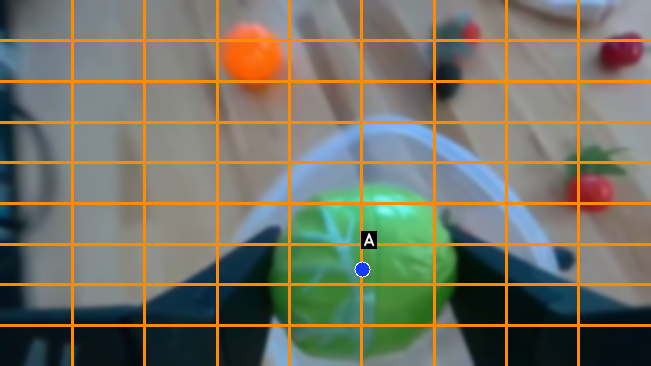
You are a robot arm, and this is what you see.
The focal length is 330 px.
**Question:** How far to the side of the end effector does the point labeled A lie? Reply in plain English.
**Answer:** From here, 4 millimetres to the left.

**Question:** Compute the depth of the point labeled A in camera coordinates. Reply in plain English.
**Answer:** The depth is 77 millimetres.

